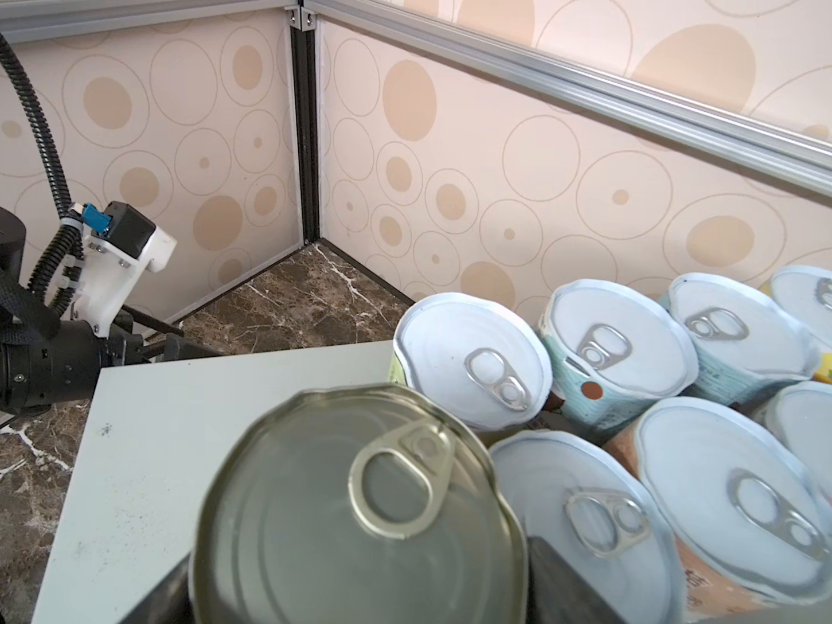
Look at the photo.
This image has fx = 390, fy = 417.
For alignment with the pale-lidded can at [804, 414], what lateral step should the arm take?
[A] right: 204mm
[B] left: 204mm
A
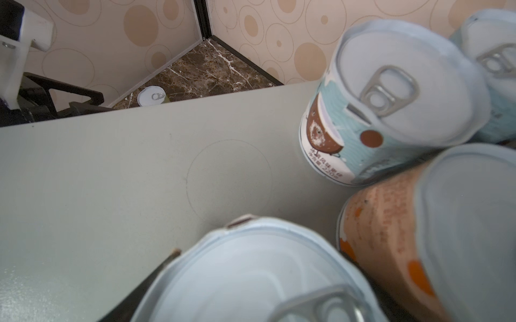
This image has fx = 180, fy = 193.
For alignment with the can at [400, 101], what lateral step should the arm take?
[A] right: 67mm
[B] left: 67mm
A
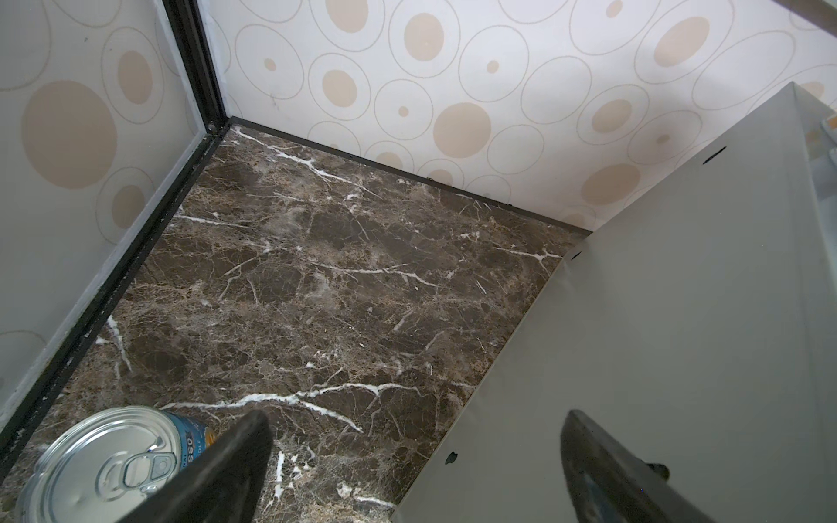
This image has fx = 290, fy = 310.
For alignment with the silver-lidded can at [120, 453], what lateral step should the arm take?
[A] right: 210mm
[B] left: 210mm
B
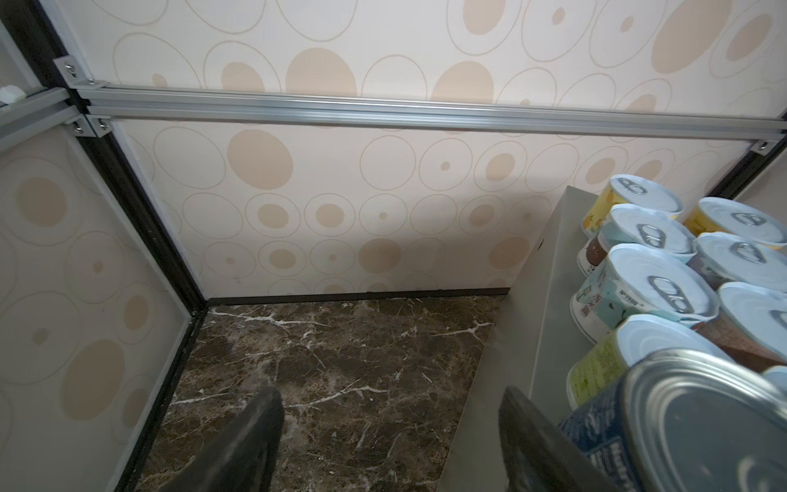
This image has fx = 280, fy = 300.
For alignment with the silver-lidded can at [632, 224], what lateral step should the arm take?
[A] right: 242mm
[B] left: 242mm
A
